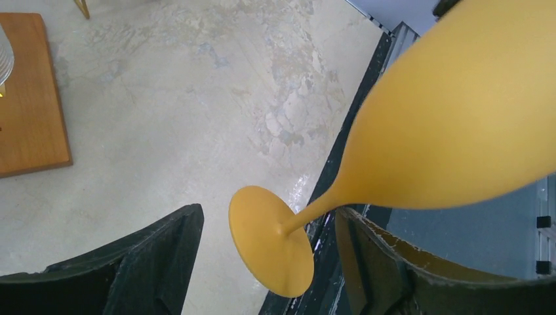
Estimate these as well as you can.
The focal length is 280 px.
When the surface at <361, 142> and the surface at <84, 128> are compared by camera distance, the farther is the surface at <84, 128>.
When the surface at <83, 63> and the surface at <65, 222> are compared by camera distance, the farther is the surface at <83, 63>.
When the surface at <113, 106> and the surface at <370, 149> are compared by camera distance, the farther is the surface at <113, 106>.
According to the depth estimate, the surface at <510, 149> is 9.8 centimeters from the camera.
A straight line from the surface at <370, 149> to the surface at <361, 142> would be 0.6 centimeters long.
